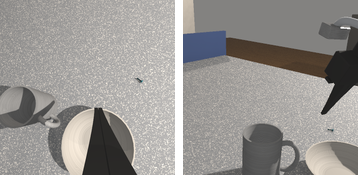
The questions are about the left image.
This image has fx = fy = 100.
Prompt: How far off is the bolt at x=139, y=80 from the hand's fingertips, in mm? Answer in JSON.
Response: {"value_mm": 181}

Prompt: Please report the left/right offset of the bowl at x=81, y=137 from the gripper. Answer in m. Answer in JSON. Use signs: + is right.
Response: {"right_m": -0.034}

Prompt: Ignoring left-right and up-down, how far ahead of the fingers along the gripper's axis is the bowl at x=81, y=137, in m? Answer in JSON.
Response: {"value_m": 0.068}

